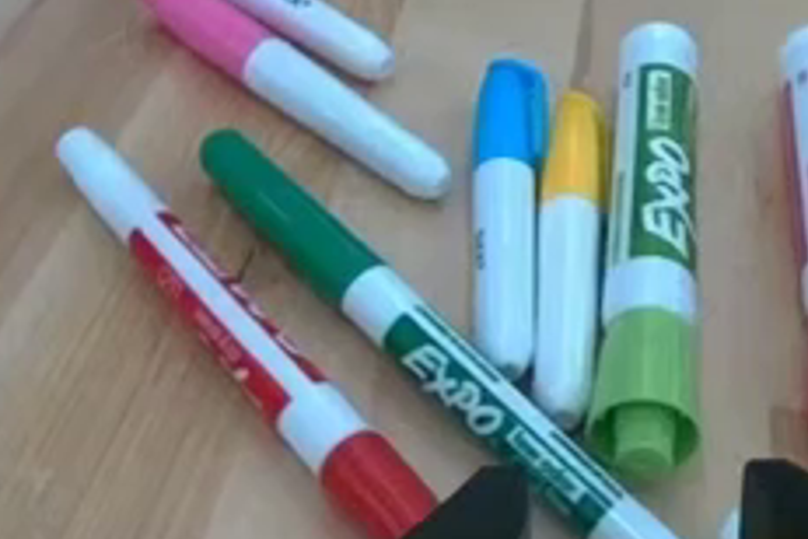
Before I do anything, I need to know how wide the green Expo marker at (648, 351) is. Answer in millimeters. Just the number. 16
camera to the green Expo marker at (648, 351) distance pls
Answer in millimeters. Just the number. 187
